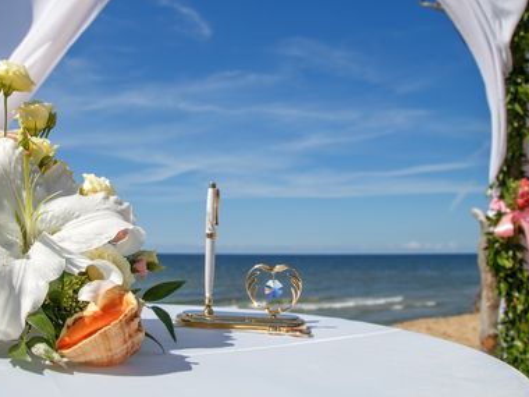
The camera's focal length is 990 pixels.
Query: Quick one: is the crystal heart ornament under 0.13 m wide?
A) Yes
B) No
Result: A
Query: Quick one: is the conch shell under 0.04 m wide?
A) Yes
B) No
Result: B
Query: Do you think the white pen or the conch shell is closer to the camera?
A) the conch shell
B) the white pen
Result: A
Query: wondering how long the white pen is
A) 0.194 m
B) 0.138 m
Result: B
Query: what depth is the crystal heart ornament at
A) 2.220 m
B) 1.012 m
Result: B
